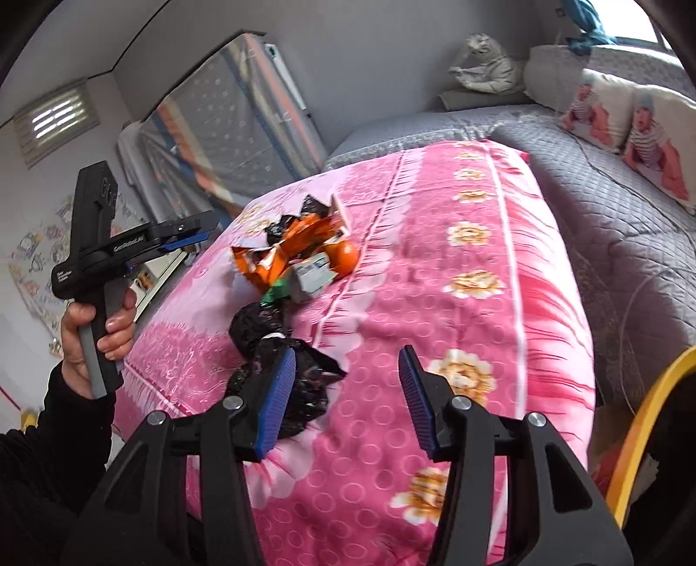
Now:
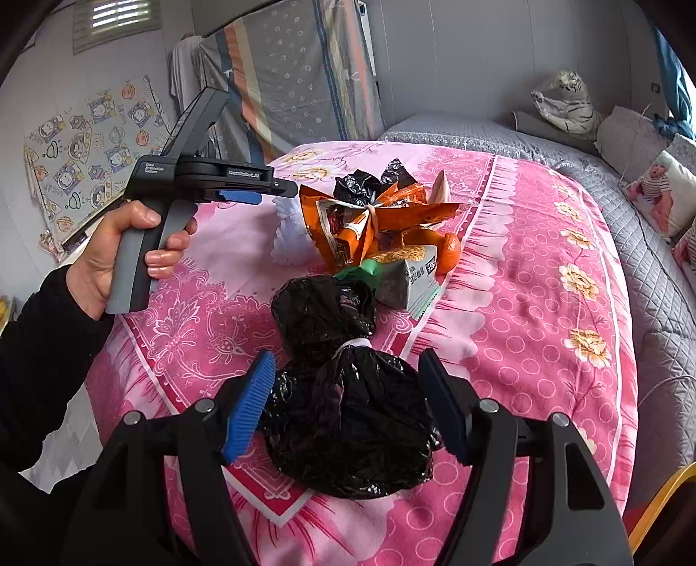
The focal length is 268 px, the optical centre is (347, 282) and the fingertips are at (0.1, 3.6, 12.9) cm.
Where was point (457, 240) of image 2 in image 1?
[354, 243]
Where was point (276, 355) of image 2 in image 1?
[240, 362]
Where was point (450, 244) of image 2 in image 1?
[344, 248]
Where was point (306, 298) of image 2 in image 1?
[243, 319]
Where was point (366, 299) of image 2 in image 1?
[280, 308]
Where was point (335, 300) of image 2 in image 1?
[257, 315]
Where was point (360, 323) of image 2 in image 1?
[270, 322]
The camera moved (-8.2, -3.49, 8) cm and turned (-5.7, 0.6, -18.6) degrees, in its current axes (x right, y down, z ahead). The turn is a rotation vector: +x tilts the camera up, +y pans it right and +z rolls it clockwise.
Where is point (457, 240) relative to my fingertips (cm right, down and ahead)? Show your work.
Match in image 1: (354, 243)
Lens distortion: too large to triangulate
Depth by eye ≈ 23.3 cm
Right of the camera ≈ 10.2 cm
Down from the camera ≈ -3.9 cm
Offset = (right, down, depth) − fingertips = (10.2, -3.9, 23.3) − (0.1, 3.6, 12.9) = (10.1, -7.5, 10.4) cm
Between the fingers? no
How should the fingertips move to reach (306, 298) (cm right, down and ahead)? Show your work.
Match in image 1: (243, 319)
Lens distortion: too large to triangulate
Depth by eye ≈ 16.8 cm
Right of the camera = (x − centre x) × depth ÷ focal length = (306 − 347) × 16.8 ÷ 268 = -2.6 cm
Down from the camera = (y − centre y) × depth ÷ focal length = (298 − 282) × 16.8 ÷ 268 = 1.0 cm
Offset = (right, down, depth) − fingertips = (-2.6, 1.0, 16.8) − (0.1, 3.6, 12.9) = (-2.7, -2.6, 3.9) cm
Between the fingers? no
